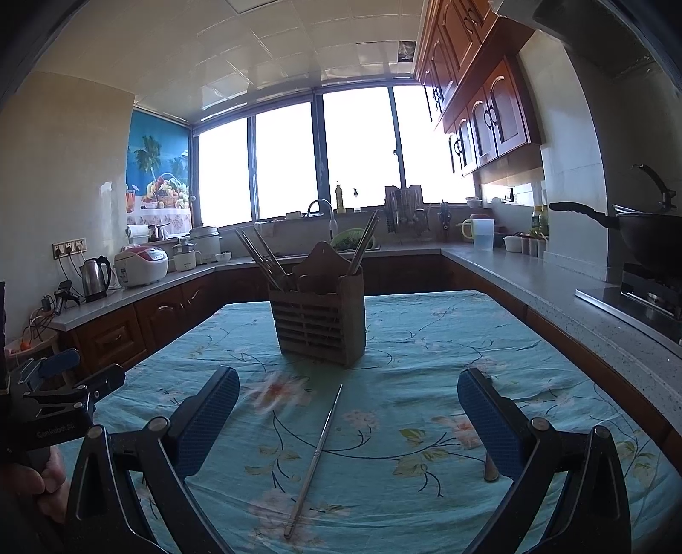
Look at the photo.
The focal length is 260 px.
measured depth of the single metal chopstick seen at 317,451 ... 8.9 inches.
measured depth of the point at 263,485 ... 7.2 inches.
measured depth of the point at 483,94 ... 36.0 inches.
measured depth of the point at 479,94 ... 37.4 inches.
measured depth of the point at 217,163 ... 84.2 inches.
